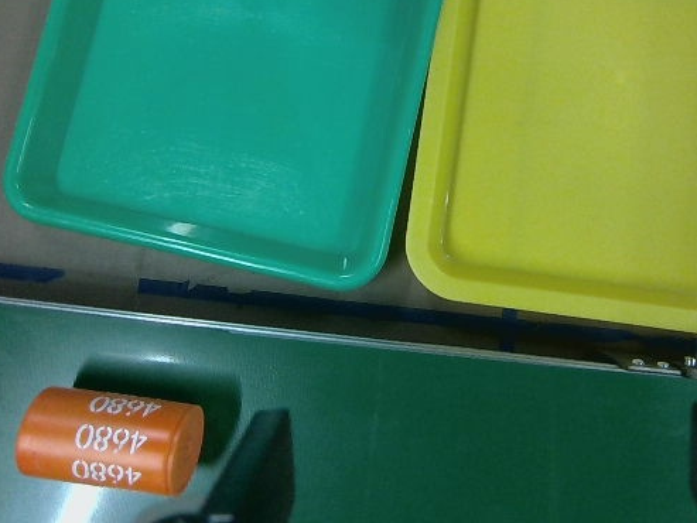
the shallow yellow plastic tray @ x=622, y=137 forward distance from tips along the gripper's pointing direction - 29.9 centimeters
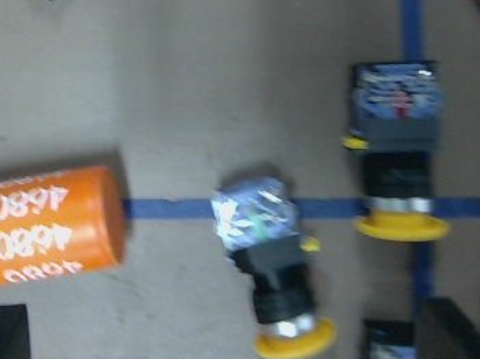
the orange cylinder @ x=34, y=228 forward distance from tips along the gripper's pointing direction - 11.3 centimeters
